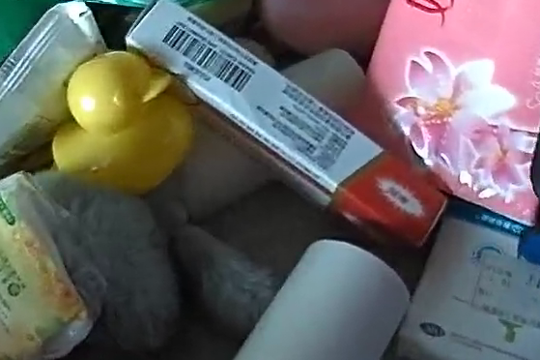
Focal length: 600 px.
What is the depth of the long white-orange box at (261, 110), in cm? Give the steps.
Physical span ≈ 13.6 cm
Edges: (134, 21), (432, 229)
Span in the image = √((432 - 134)² + (229 - 21)²) = 363 px
Distance = focal length · physical span / span in the image = 600 · 13.6 / 363 = 22.5 cm
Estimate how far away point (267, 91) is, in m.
0.212
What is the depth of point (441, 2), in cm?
21.7
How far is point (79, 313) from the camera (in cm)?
18.0
